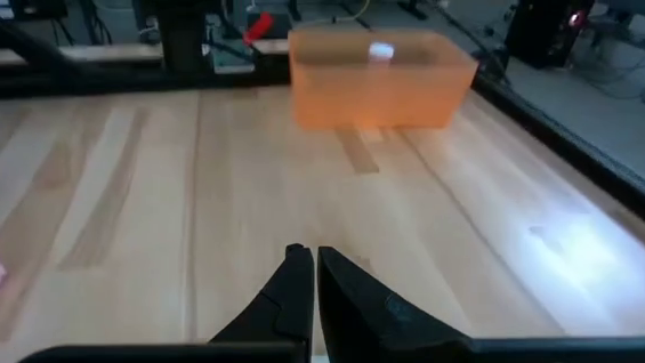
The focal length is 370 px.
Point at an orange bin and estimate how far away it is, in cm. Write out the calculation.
Position in the image: (360, 91)
Opposite edges: (292, 79), (472, 79)
Size in the image = 472 - 292 = 180 px
Physical size ≈ 17.7 cm
Distance = focal length · physical size / size in the image = 370 · 17.7 / 180 = 36.4 cm
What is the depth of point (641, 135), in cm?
203.7
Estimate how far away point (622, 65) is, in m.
2.720
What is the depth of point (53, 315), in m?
0.217
